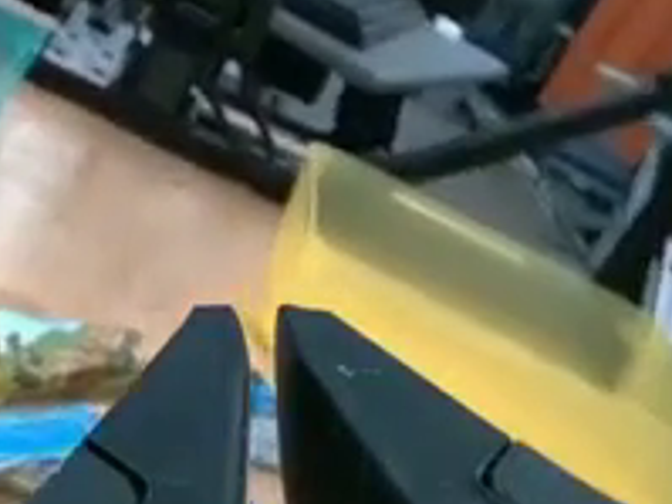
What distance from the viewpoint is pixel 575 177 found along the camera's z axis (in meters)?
3.615

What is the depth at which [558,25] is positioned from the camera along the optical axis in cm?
418.0

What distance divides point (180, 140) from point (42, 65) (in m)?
0.108

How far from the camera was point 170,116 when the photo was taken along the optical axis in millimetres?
748

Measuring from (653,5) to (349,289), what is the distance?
3564 millimetres

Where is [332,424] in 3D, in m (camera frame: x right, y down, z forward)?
(-0.001, 0.013, 0.086)

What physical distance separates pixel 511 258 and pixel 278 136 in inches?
7.66

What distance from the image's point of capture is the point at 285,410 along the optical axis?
10.1 cm

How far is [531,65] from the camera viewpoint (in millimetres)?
4225

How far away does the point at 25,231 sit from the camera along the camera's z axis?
1.764ft

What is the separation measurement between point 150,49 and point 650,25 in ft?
11.161

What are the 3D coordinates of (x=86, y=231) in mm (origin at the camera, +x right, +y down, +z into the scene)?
(-134, -11, 574)

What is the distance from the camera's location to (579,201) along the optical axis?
3.640 meters

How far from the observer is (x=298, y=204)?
64.8 centimetres

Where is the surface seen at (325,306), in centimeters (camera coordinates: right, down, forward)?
(-0.7, 2.6, 56.0)

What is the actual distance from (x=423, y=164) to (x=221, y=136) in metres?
0.141

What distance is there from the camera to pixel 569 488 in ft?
0.239
